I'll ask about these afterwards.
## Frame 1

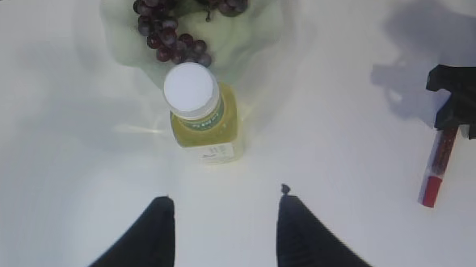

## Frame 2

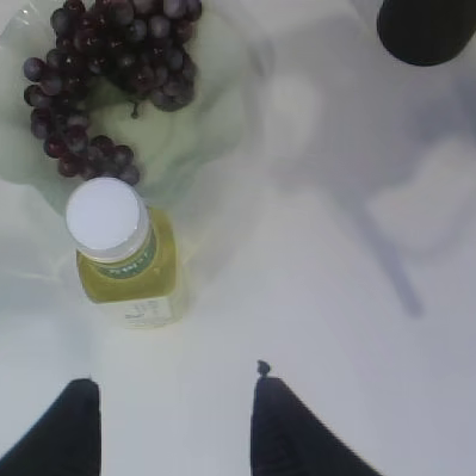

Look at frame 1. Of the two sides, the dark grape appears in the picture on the left.
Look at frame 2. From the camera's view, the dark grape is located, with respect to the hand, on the left.
